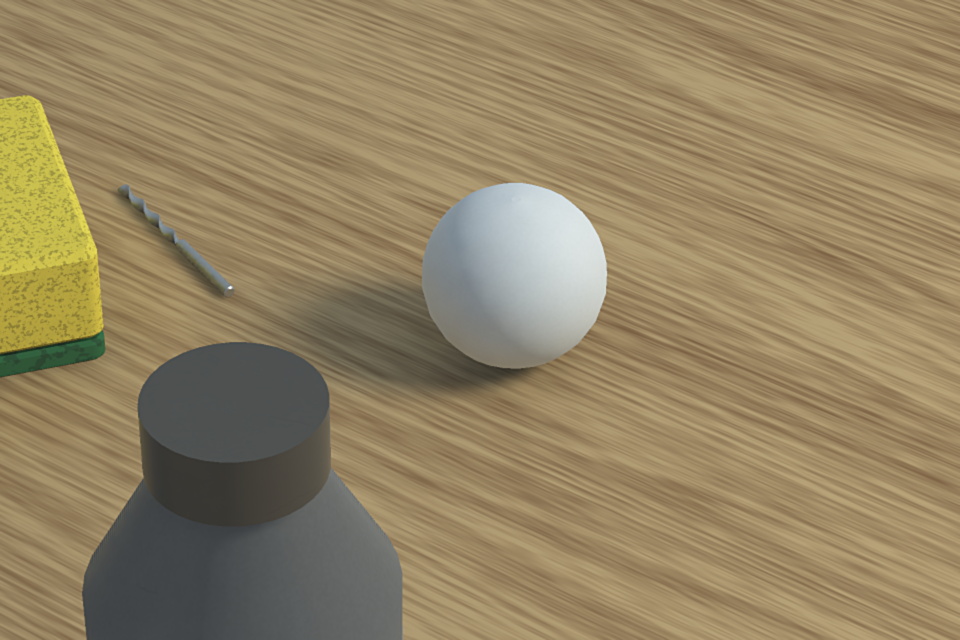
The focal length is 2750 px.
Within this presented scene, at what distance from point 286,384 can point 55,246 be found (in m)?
0.203

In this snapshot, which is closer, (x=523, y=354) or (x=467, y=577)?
(x=467, y=577)

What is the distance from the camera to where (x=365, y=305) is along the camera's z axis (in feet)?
2.166

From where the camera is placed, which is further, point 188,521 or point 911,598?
point 911,598

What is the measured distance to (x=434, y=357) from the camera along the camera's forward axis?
0.644 meters

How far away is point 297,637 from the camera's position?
1.421 ft

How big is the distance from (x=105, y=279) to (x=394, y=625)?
239 mm

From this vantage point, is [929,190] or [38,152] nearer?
[38,152]

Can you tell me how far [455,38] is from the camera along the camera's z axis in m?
0.758

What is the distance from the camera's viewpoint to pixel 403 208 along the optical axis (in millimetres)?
693

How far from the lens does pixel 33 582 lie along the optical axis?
22.87 inches

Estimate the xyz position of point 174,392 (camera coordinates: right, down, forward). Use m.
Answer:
(-0.048, 0.011, 0.431)

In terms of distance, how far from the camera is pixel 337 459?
61.4 cm

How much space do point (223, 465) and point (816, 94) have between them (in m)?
0.355

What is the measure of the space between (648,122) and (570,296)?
0.395 ft

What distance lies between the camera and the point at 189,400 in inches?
16.92

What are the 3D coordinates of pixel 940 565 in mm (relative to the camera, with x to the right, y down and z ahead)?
(99, 53, 589)
